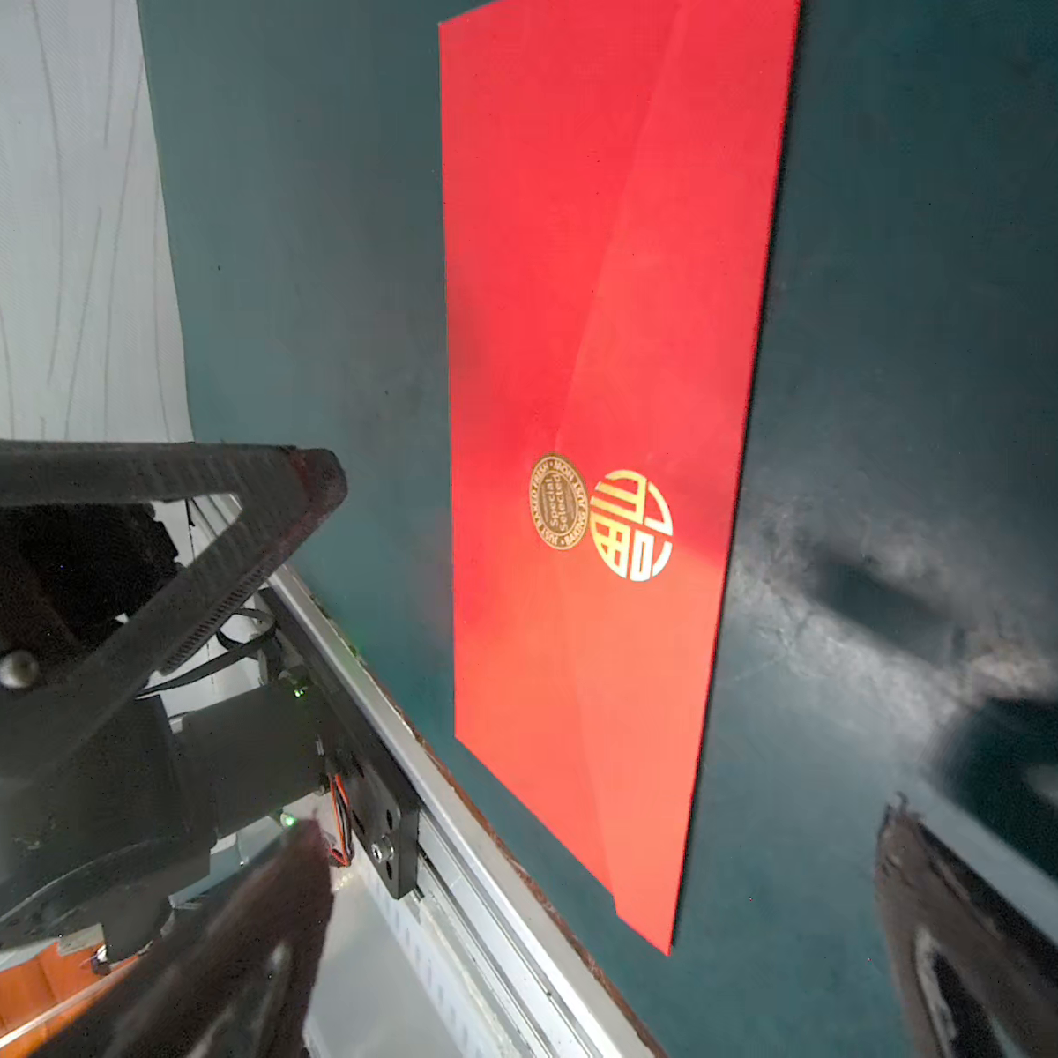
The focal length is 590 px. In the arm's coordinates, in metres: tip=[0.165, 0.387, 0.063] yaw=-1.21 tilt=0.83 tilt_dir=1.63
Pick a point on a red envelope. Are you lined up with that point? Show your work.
Red envelope: pixel (614, 108)
Going straight down, the gripper lands at: (764, 730)
Gap right in the image ~ -0.043 m
Gap up in the image ~ 0.121 m
Image right, in the arm's axes = (cos(yaw), sin(yaw)) = (cos(-1.21), sin(-1.21)) = (0.353, -0.936)
Image up, in the arm's axes = (-sin(yaw), cos(yaw)) = (0.936, 0.353)
Move = gap right * image right + gap up * image up = -0.043 * (0.353, -0.936) + 0.121 * (0.936, 0.353) = (0.098, 0.083) m
Target = tip + move = (0.165, 0.387) + (0.098, 0.083) = (0.263, 0.470) m
Distance to move = sqrt(0.098**2 + 0.083**2) = 0.128 m
Lined up (within 0.02 m)? 0.128 >= 0.02, so no
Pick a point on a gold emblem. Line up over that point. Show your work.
Gold emblem: pixel (631, 538)
Going straight down, the gripper lands at: (764, 730)
Gap right in the image ~ -0.038 m
Gap up in the image ~ 0.032 m
Image right, in the arm's axes = (cos(yaw), sin(yaw)) = (cos(-1.21), sin(-1.21)) = (0.353, -0.936)
Image up, in the arm's axes = (-sin(yaw), cos(yaw)) = (0.936, 0.353)
Move = gap right * image right + gap up * image up = -0.038 * (0.353, -0.936) + 0.032 * (0.936, 0.353) = (0.017, 0.047) m
Target = tip + move = (0.165, 0.387) + (0.017, 0.047) = (0.182, 0.434) m
Distance to move = sqrt(0.017**2 + 0.047**2) = 0.050 m
Lined up before moving (within 0.02 m)? 0.050 >= 0.02, so no
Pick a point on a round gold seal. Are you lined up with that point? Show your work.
Round gold seal: pixel (555, 482)
Going straight down, the gripper lands at: (764, 730)
Gap right in the image ~ -0.066 m
Gap up in the image ~ 0.042 m
Image right, in the arm's axes = (cos(yaw), sin(yaw)) = (cos(-1.21), sin(-1.21)) = (0.353, -0.936)
Image up, in the arm's axes = (-sin(yaw), cos(yaw)) = (0.936, 0.353)
Move = gap right * image right + gap up * image up = -0.066 * (0.353, -0.936) + 0.042 * (0.936, 0.353) = (0.016, 0.077) m
Target = tip + move = (0.165, 0.387) + (0.016, 0.077) = (0.181, 0.464) m
Distance to move = sqrt(0.016**2 + 0.077**2) = 0.079 m
Lined up (within 0.02 m)? 0.079 >= 0.02, so no
